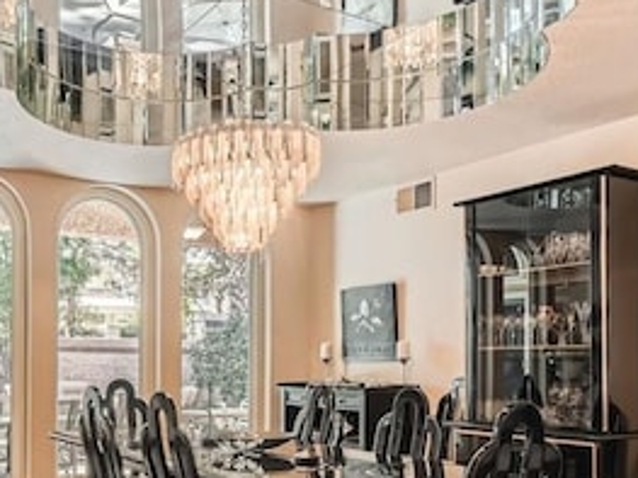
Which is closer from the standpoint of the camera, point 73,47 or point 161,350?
point 73,47

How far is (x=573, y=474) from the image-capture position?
4.53 m

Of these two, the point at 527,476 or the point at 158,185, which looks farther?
the point at 158,185

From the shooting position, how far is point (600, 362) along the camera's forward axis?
4.53 metres

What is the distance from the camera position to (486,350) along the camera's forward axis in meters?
5.27

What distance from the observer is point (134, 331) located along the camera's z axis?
637cm

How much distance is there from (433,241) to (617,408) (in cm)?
211

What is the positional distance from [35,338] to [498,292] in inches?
139

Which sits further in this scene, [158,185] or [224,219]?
[158,185]

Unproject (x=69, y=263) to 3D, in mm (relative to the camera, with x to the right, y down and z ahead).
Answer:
(-2121, 198, 6078)

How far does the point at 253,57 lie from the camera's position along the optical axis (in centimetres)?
519

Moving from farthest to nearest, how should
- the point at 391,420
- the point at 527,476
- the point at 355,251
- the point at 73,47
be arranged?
the point at 355,251, the point at 73,47, the point at 391,420, the point at 527,476

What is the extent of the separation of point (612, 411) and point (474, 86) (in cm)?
203

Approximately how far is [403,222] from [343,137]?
1.52 metres

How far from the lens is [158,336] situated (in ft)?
21.0

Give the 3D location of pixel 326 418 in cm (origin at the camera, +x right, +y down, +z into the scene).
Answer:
(3, 101, 415)

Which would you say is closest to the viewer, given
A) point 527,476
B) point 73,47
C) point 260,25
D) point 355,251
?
point 527,476

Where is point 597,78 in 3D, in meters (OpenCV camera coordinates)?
(1.40, -0.79, 4.37)

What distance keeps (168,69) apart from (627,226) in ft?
9.94

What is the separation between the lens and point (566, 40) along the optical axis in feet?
12.7

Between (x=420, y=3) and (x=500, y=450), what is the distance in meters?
4.09

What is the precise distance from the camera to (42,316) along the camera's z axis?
578 centimetres

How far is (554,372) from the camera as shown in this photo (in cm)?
486
